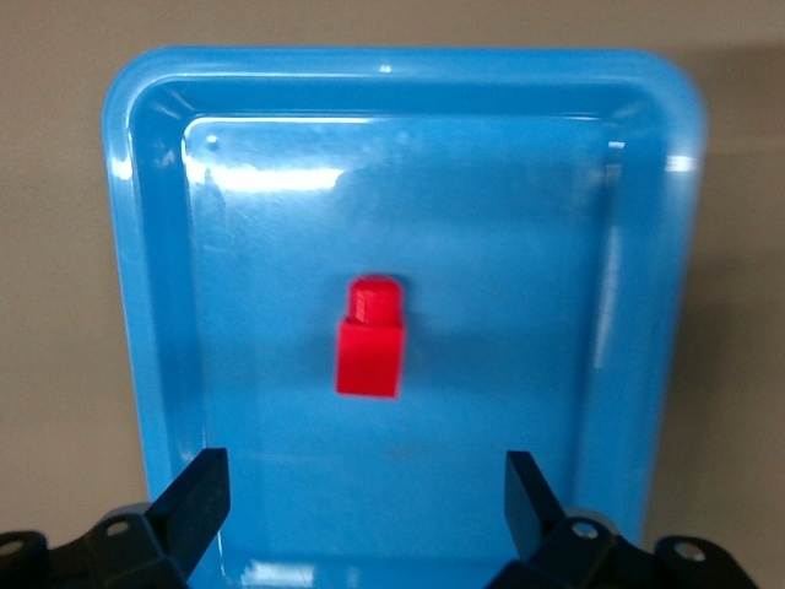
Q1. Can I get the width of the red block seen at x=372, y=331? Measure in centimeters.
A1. 3.1

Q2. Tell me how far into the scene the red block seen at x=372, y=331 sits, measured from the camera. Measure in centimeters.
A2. 22.9

